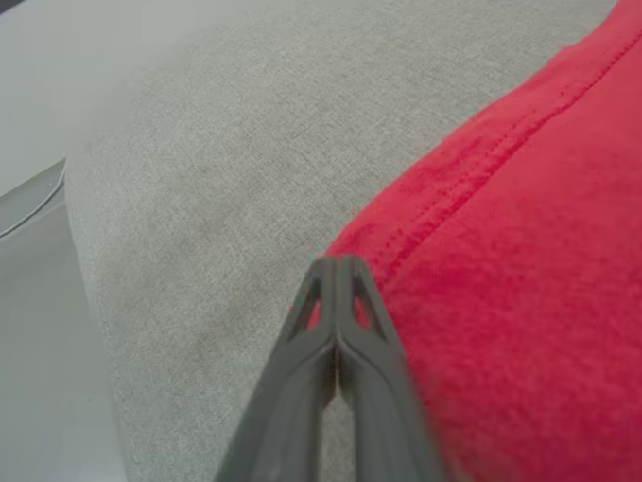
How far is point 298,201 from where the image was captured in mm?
200

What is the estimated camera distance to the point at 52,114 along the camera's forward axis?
0.795 metres

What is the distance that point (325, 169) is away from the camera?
206 mm

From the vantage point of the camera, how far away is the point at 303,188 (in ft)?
0.664

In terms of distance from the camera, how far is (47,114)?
0.795m

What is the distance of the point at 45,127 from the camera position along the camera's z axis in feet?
2.614
